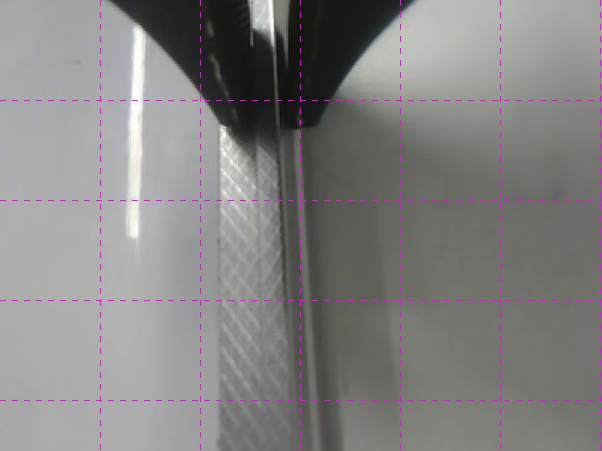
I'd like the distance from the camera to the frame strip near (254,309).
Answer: Measured from the camera, the frame strip near (254,309) is 10.4 centimeters away.
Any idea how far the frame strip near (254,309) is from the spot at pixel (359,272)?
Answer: The frame strip near (254,309) and the spot at pixel (359,272) sit about 2.2 centimeters from each other.
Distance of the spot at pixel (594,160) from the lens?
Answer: Relative to the camera, the spot at pixel (594,160) sits at a depth of 10.3 centimeters.
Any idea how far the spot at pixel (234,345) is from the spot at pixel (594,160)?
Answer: From the spot at pixel (234,345) to the spot at pixel (594,160) it is 7.6 centimeters.
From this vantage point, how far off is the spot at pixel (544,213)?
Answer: The estimated depth of the spot at pixel (544,213) from the camera is 10.2 centimeters.
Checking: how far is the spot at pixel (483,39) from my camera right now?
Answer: In this image, the depth of the spot at pixel (483,39) is roughly 11.8 centimeters.
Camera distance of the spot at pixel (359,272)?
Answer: Looking through the camera, the spot at pixel (359,272) is about 10.8 centimeters away.
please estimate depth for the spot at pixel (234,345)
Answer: From the lens, the spot at pixel (234,345) is about 10.4 centimeters away.
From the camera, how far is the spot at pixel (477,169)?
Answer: The distance between the lens and the spot at pixel (477,169) is 10.7 centimeters.
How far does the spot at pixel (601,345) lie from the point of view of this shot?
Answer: The estimated depth of the spot at pixel (601,345) from the camera is 9.6 centimeters.
